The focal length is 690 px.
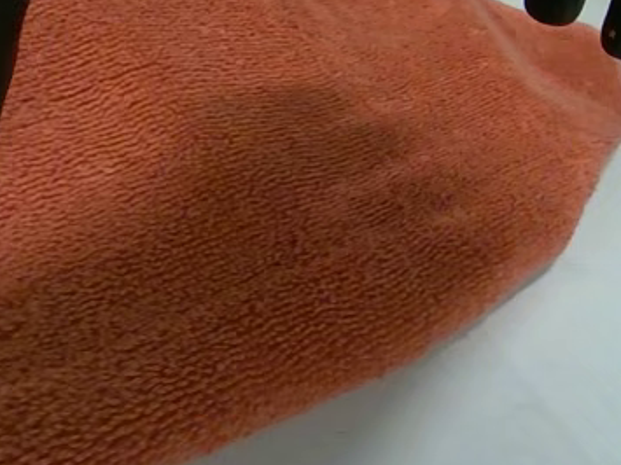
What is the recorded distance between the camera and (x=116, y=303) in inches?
6.25

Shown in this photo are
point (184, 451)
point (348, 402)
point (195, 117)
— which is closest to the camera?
point (184, 451)

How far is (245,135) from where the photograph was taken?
22.3 centimetres

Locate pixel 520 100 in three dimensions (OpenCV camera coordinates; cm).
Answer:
(9.5, -6.0, 30.5)

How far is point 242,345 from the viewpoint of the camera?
172mm

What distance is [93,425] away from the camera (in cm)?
14.6

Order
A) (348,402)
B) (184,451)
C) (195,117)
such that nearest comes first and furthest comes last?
(184,451) < (348,402) < (195,117)

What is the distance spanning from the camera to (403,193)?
0.774 feet

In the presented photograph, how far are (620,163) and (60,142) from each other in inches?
10.91

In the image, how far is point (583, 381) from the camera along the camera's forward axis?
229mm

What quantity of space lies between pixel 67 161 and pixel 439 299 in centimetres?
11.4

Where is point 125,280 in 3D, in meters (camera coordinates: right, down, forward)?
(-0.043, 0.011, 0.162)

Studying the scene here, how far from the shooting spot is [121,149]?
0.194m

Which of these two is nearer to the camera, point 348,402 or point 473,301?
point 348,402

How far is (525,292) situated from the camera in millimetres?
245

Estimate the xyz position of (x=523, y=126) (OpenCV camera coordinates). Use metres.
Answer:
(0.093, -0.046, 0.294)

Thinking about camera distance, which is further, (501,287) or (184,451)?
(501,287)

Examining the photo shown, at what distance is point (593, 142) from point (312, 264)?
0.183 meters

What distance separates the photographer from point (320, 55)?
0.883 ft

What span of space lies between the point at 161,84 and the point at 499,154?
0.135 metres

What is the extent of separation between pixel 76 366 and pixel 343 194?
105mm

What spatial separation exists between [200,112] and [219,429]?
105mm
